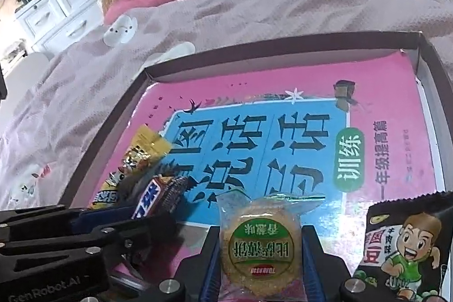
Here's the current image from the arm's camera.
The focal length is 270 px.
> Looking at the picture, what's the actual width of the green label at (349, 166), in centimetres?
Width-wise, the green label at (349, 166) comes in at 2.0 cm.
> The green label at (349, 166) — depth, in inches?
The green label at (349, 166) sits 6.7 in from the camera.
